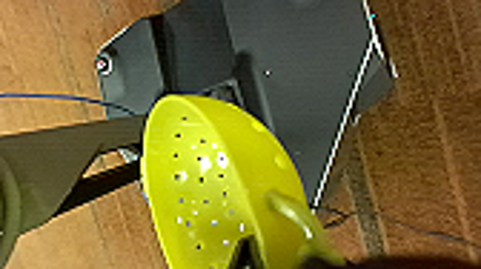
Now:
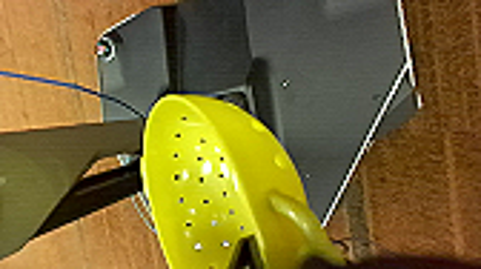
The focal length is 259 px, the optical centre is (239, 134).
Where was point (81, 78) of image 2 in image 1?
[86, 94]
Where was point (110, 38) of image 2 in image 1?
[106, 53]
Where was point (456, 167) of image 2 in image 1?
[448, 131]
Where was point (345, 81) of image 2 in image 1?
[320, 63]
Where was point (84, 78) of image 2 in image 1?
[89, 94]
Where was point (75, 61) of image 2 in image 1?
[79, 79]
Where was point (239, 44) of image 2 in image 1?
[222, 42]
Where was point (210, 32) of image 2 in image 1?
[196, 35]
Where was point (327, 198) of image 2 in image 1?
[316, 175]
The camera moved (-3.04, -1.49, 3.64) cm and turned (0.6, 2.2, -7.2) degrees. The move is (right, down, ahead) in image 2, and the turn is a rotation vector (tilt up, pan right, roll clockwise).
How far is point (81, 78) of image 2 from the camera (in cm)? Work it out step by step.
Same point in image 1: (86, 94)
Lens distortion: small
Corrected for the turn = (86, 94) rotated by (-0.6, -2.2, 7.2) degrees = (79, 76)
Shift in x = 79 - 81 = -2 px, too small to triangulate
Estimated depth ≈ 110.3 cm
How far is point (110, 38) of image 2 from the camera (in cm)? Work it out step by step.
Same point in image 1: (106, 53)
Lens distortion: small
Corrected for the turn = (106, 53) rotated by (-0.6, -2.2, 7.2) degrees = (105, 37)
Shift in x = 105 - 110 = -5 px, too small to triangulate
Estimated depth ≈ 60.9 cm
